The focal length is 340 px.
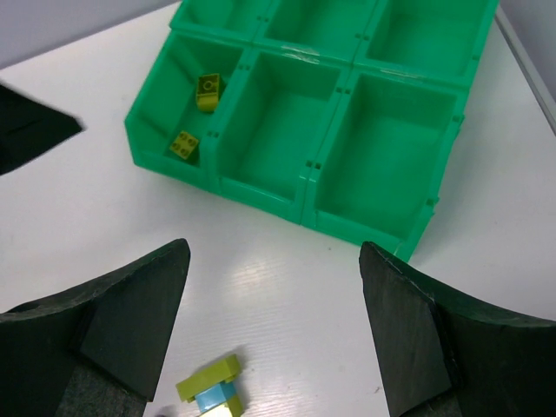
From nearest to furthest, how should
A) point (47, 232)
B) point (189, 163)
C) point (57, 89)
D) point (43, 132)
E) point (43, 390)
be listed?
1. point (43, 390)
2. point (43, 132)
3. point (189, 163)
4. point (47, 232)
5. point (57, 89)

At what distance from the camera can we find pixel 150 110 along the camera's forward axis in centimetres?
43.4

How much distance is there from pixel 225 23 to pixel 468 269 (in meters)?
0.470

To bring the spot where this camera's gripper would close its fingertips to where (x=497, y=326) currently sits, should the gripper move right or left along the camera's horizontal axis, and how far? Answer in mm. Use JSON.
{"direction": "right", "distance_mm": 41}

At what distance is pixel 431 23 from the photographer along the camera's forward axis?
1.437 feet

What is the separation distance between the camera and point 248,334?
39.7cm

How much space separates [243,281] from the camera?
0.413 m

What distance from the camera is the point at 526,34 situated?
0.431 m

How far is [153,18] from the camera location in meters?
0.550

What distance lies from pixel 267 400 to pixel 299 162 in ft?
0.913

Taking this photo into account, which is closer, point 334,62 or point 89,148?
point 334,62

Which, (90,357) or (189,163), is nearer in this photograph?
(90,357)

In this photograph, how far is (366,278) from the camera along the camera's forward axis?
137 millimetres

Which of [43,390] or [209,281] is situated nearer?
[43,390]

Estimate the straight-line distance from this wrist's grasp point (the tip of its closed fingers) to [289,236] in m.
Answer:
0.267

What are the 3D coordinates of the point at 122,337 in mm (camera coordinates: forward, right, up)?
(92, -44, -35)

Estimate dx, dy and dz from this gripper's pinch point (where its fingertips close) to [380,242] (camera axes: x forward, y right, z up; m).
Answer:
(0.206, 0.104, -0.019)

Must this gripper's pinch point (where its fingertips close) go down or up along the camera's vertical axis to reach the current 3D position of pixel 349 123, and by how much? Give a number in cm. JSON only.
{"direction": "up", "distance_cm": 11.3}

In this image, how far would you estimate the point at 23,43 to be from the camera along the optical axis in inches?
22.16

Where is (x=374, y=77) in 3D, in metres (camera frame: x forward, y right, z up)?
(0.360, 0.095, 0.137)

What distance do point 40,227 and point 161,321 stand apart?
0.489 meters

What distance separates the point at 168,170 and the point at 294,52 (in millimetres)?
210

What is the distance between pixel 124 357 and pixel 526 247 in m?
0.405

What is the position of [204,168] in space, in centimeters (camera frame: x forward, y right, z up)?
(39.8, -9.4, 4.4)

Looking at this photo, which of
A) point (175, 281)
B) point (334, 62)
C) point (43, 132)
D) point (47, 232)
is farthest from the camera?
point (47, 232)

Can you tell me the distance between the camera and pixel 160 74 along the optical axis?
42.7 cm

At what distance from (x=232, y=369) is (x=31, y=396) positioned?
0.335 meters
